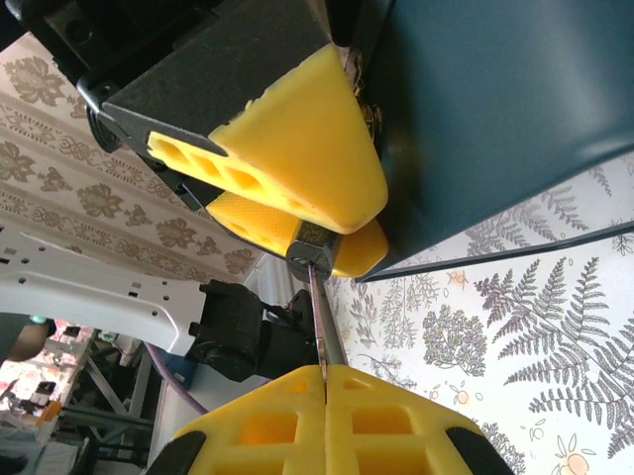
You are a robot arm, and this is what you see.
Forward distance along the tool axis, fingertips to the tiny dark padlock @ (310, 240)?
0.017m.
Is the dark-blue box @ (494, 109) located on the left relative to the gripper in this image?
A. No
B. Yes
A
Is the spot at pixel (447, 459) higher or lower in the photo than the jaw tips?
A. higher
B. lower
B
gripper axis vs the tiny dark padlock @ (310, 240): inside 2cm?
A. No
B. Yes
A
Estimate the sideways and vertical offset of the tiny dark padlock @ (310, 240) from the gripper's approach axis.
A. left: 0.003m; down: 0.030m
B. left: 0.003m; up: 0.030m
B
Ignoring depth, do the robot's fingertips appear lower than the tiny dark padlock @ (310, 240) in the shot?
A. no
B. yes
B
